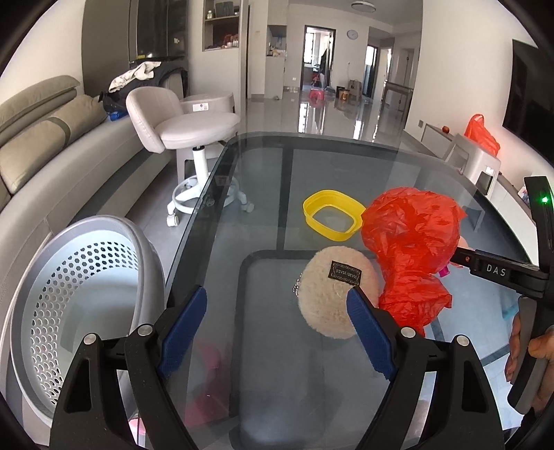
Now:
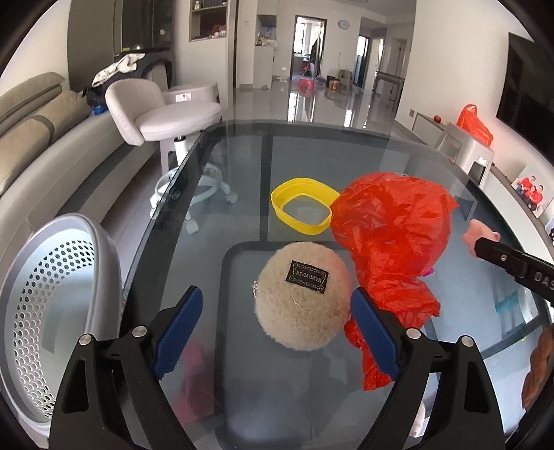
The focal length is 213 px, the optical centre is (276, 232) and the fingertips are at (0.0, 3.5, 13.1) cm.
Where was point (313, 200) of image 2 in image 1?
[338, 211]
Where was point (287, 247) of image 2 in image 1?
[324, 250]
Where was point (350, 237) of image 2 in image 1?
[377, 241]
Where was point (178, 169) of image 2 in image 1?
[204, 178]
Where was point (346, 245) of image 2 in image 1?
[373, 248]
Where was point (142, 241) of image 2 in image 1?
[180, 245]
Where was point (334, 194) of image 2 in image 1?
[358, 205]
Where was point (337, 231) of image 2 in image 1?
[366, 236]
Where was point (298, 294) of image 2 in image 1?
[339, 288]
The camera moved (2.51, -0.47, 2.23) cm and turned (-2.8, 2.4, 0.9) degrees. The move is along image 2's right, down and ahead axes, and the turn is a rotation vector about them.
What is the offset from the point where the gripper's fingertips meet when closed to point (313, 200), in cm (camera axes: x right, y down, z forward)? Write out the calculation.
In image 1: (338, 211)
Lens distortion: too large to triangulate
Estimated depth ≈ 24.3 cm
Right of the camera = (x - centre x) · depth / focal length = (313 - 276) · 24.3 / 213 = 4.2 cm
Down from the camera = (y - centre y) · depth / focal length = (200 - 232) · 24.3 / 213 = -3.7 cm
Offset = (right, down, depth) - fingertips = (4.2, -3.7, 24.3) - (0.0, 3.5, 13.1) = (4.2, -7.2, 11.2) cm
If I closed now, would that point be between the fingertips? no
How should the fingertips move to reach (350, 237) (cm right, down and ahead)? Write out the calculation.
In image 1: (377, 241)
Lens distortion: too large to triangulate
Estimated depth ≈ 14.7 cm
Right of the camera ≈ 5.3 cm
Down from the camera ≈ 0.4 cm
Offset = (right, down, depth) - fingertips = (5.3, 0.4, 14.7) - (0.0, 3.5, 13.1) = (5.3, -3.1, 1.6) cm
If I closed now, would that point be between the fingertips? no
